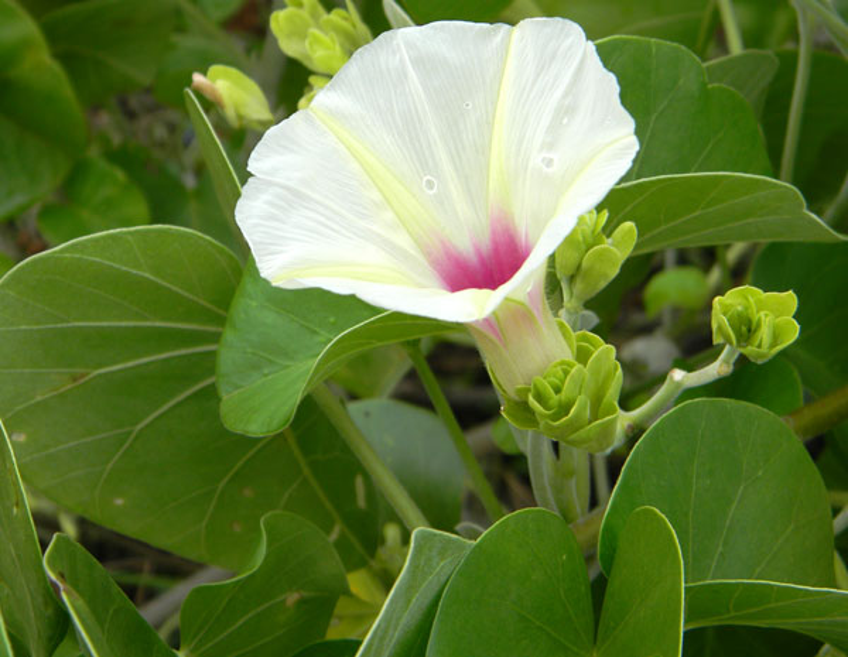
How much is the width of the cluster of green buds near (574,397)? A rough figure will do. About 18 mm.
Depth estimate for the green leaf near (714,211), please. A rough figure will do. About 291 mm.
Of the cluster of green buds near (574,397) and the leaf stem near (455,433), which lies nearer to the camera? The cluster of green buds.
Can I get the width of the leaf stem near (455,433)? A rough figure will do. About 3 mm.
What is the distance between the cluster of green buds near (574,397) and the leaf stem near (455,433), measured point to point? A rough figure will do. About 85 mm.
